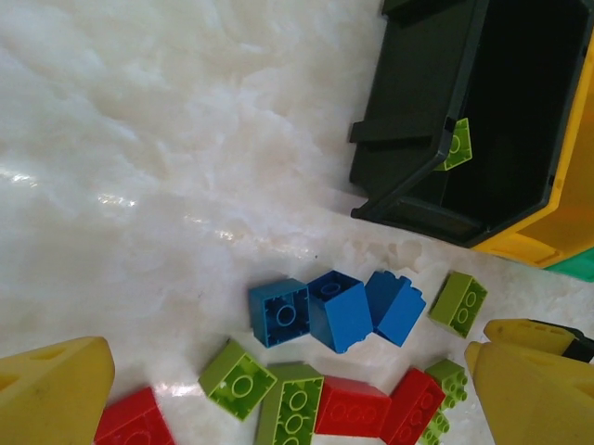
Any idea how wide the blue brick at pixel column 339, row 310 is?
A: 4 cm
B: 2 cm
A
Need depth of the black container at pixel column 497, row 64 from the camera.
A: 29 cm
B: 8 cm
C: 15 cm
D: 4 cm
A
Determine the distance from the blue brick at pixel column 339, row 310 to the lime green studded brick at pixel column 236, row 382.
A: 8 cm
B: 4 cm
A
Let me know whether the lime green studded brick at pixel column 236, row 382 exceeds 7 cm in width.
A: No
B: Yes
A
